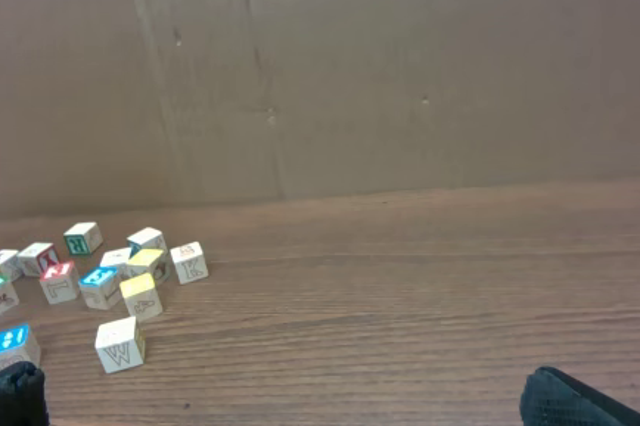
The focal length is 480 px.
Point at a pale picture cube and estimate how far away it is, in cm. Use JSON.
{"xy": [186, 254], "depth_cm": 49.4}
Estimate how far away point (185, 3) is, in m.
0.576
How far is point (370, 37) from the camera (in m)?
0.552
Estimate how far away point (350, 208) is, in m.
0.602
